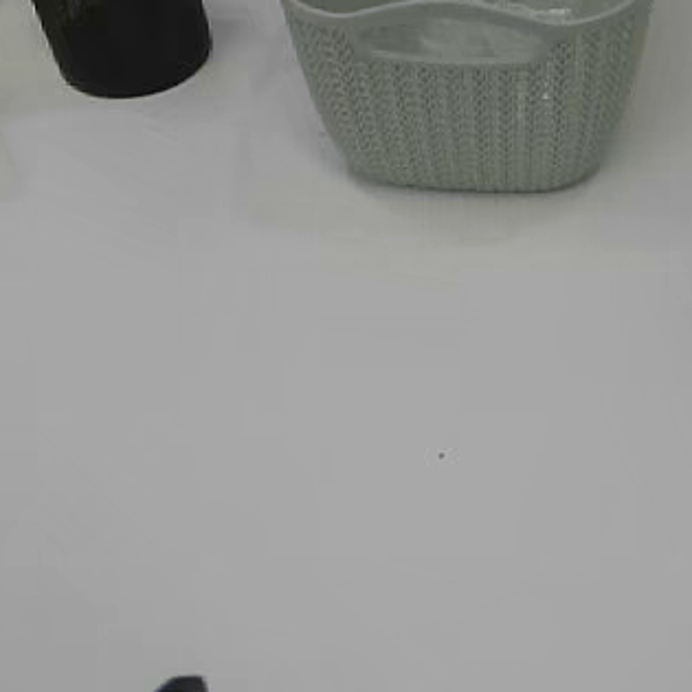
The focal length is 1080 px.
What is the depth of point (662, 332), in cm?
43.4
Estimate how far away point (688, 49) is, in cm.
53.8
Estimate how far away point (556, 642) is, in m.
0.36
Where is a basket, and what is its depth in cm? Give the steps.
Location: (471, 91)
Endpoints: (310, 92), (629, 92)
Apparent size = 629 - 310 = 319 px
Physical size: about 13.3 cm
Distance from the camera = focal length * physical size / apparent size = 1080 * 13.3 / 319 = 45.0 cm
